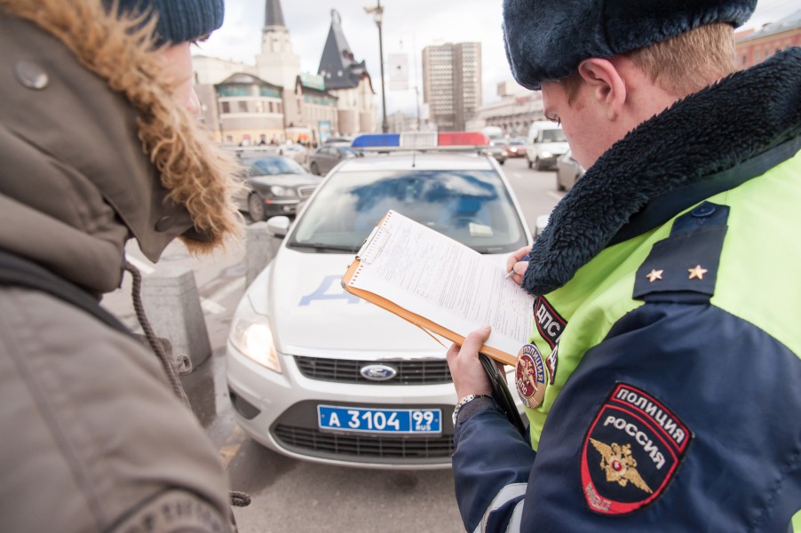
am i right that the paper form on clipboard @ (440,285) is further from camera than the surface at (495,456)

yes

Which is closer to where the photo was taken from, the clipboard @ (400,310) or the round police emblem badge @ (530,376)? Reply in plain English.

the round police emblem badge

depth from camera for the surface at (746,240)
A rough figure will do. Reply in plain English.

It's about 49 centimetres away.

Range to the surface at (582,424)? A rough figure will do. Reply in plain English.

About 52 centimetres.

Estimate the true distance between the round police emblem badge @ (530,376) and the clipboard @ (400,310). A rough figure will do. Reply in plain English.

Straight line: 21 centimetres.

